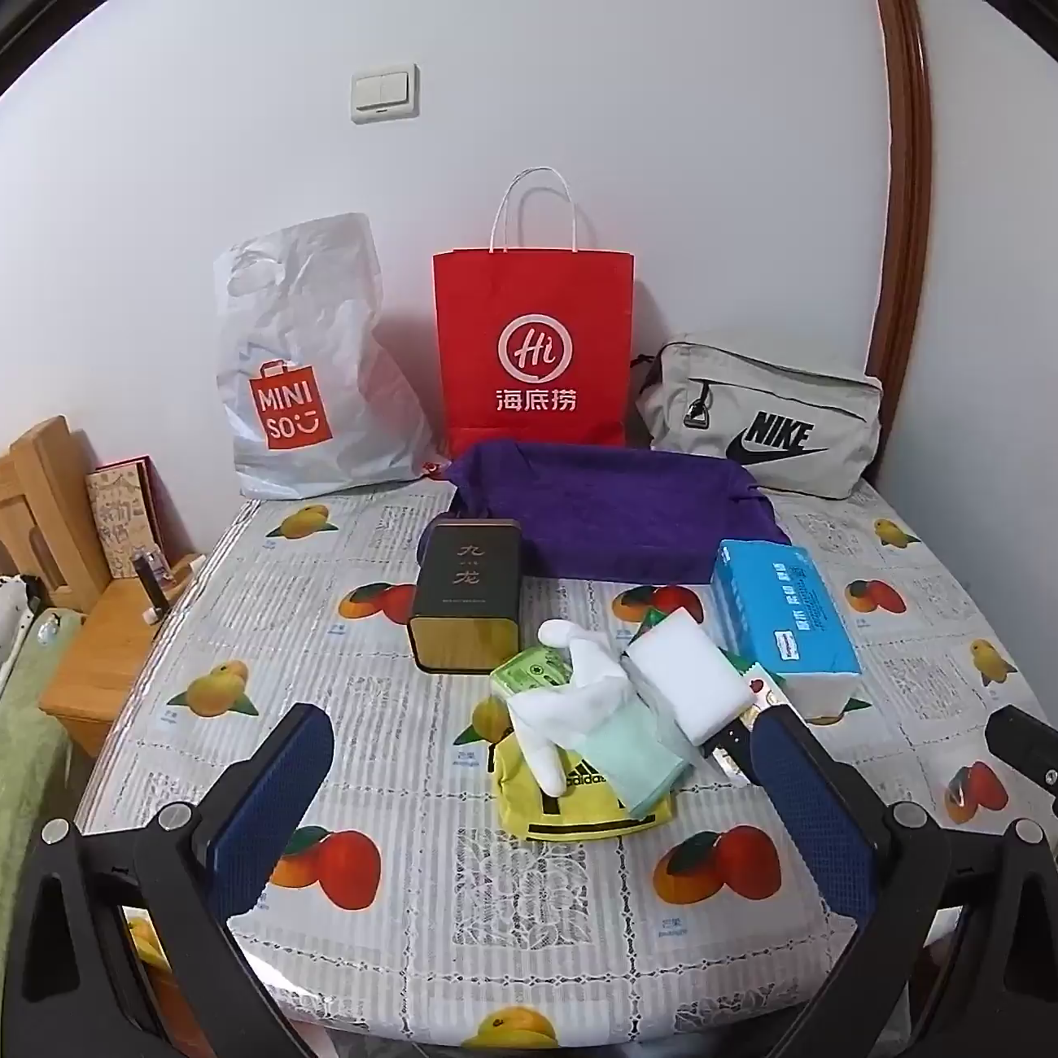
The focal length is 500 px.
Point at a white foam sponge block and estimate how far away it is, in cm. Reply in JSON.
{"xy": [698, 684], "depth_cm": 30.3}
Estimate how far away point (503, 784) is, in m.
0.270
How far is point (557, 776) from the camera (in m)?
0.274
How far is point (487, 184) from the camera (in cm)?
51.2
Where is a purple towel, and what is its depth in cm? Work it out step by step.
Location: (635, 516)
Edges: (453, 503), (777, 525)
Size in pixels = √((777 - 453)² + (525 - 503)²) = 325 px
Real size ≈ 34.4 cm
Depth = focal length · real size / size in pixels = 500 · 34.4 / 325 = 52.9 cm
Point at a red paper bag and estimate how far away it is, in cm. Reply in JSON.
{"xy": [535, 328], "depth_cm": 52.7}
